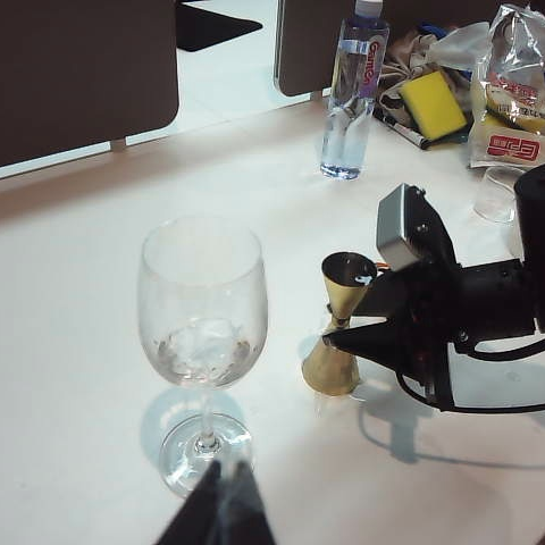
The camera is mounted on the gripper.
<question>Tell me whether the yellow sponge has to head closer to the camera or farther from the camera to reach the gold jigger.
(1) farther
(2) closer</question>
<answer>(2)</answer>
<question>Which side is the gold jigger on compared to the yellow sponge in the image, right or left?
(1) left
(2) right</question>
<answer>(1)</answer>
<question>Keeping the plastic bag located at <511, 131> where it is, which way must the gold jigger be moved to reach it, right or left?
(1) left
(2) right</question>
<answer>(2)</answer>
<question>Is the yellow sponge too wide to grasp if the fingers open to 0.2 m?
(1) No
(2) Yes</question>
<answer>(1)</answer>
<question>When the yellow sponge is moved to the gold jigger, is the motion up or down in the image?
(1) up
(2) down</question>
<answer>(2)</answer>
